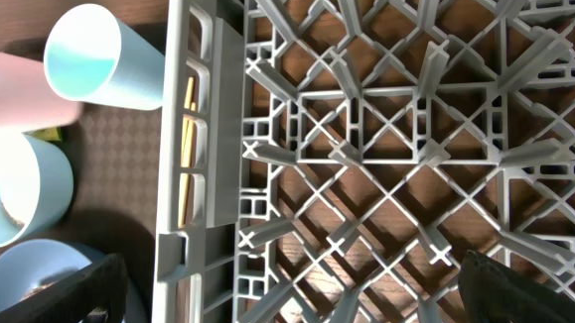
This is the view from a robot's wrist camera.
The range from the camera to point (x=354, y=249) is 25.7 cm.
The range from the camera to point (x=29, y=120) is 29.0 cm.
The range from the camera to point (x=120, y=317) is 9.1 cm.
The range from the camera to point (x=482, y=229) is 22.5 cm.
